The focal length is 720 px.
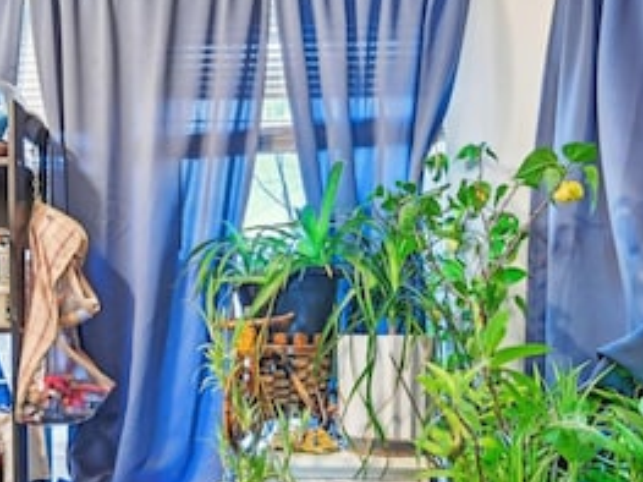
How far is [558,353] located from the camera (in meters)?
1.60

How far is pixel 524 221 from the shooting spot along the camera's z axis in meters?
1.86

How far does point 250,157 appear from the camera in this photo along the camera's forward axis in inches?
70.7

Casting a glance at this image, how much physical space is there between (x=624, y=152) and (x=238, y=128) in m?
0.84

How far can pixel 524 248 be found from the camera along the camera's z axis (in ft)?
6.02

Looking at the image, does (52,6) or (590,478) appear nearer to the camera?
(590,478)

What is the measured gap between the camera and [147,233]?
1729mm

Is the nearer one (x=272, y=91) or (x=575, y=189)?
(x=575, y=189)

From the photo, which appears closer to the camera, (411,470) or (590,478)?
(590,478)

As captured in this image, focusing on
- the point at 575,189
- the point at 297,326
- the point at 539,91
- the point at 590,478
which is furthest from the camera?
the point at 539,91

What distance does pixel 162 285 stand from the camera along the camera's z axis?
1747mm

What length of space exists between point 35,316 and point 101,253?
1.00ft

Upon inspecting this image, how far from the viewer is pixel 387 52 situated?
73.3 inches

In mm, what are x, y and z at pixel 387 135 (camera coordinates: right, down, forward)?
(142, -252, 1834)

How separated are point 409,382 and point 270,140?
0.72 meters

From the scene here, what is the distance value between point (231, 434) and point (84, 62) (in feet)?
3.24

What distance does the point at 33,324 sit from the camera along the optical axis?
1475 millimetres

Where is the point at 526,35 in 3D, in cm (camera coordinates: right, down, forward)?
(49, -51, 200)

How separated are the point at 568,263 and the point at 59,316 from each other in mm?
1074

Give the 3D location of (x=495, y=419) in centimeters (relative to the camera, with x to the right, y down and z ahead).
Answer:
(24, 26, 111)

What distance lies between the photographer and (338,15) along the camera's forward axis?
1.84m

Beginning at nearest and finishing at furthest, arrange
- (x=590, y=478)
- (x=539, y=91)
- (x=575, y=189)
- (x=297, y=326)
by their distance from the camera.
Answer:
(x=590, y=478)
(x=575, y=189)
(x=297, y=326)
(x=539, y=91)

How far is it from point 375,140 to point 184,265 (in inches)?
22.0
